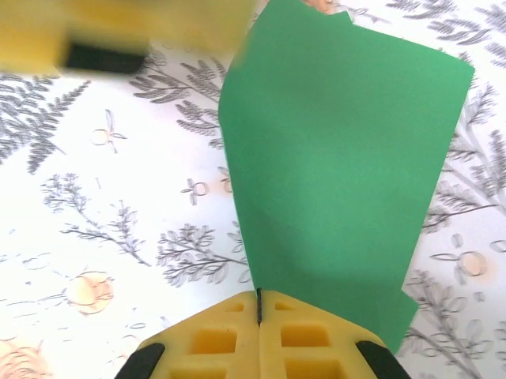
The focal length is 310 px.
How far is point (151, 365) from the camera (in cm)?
5.5
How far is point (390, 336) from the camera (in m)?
0.109
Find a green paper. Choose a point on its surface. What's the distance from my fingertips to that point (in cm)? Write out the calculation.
Where the fingertips would meet: at (259, 306), depth ≈ 9.3 cm
Green paper: at (340, 110), depth ≈ 13.2 cm
Ahead = object depth - fingertip depth = 13.2 - 9.3 = 3.9 cm
Right of the fingertips ≈ 3.5 cm
Down from the fingertips ≈ -6.9 cm
Total distance = √(ahead² + right² + down²) = √(3.9² + 3.5² + (-6.9)²) = 8.7 cm
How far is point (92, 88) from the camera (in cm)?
14.3
